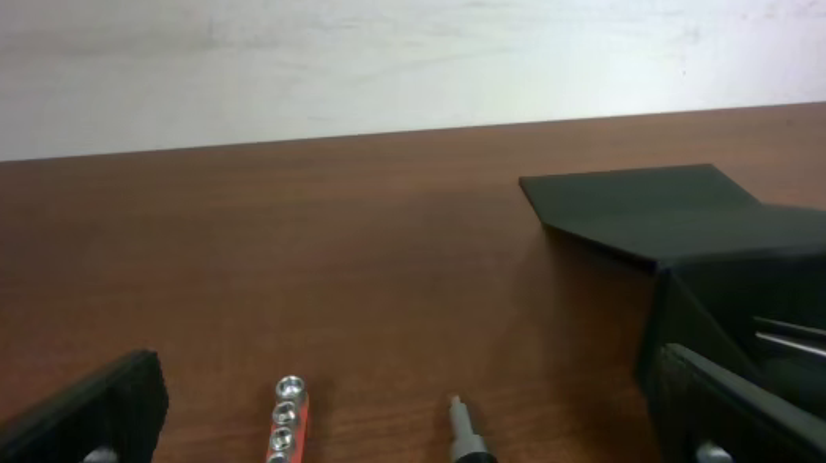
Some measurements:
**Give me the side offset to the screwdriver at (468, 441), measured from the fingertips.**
2.9 centimetres to the right.

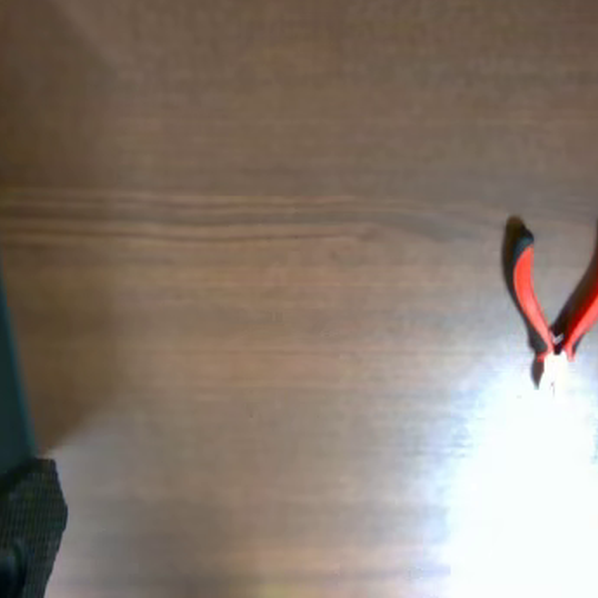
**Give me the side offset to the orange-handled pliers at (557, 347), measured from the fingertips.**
13.7 centimetres to the right.

